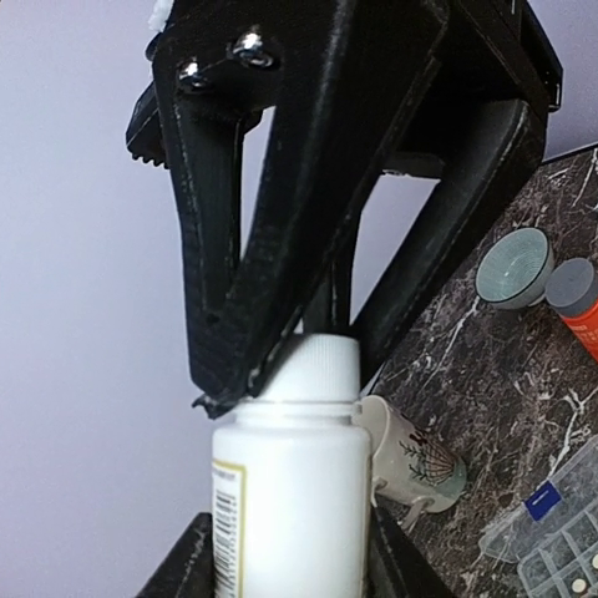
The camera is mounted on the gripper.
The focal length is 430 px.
Q1. If the white bottle at pixel [290, 461] should be pushed toward the orange bottle at pixel [582, 298], do the fingers go on its left or right side in the camera image?
A1. left

Q2. Panning which way, left or right, would be a mistake if you want the orange bottle at pixel [582, 298] centred in the shot?
A2. left

Q3. If this photo were flipped upside down, would the orange bottle at pixel [582, 298] appear above the white bottle at pixel [290, 461]?
A3. no

Q4. Starting at the camera, which would the arm touch after the longer straight move, the white bottle at pixel [290, 461] or the orange bottle at pixel [582, 298]?
A4. the orange bottle

Q5. Which of the orange bottle at pixel [582, 298] or the white bottle at pixel [290, 461] could the wrist camera touch with a shorter straight move?
A5. the white bottle

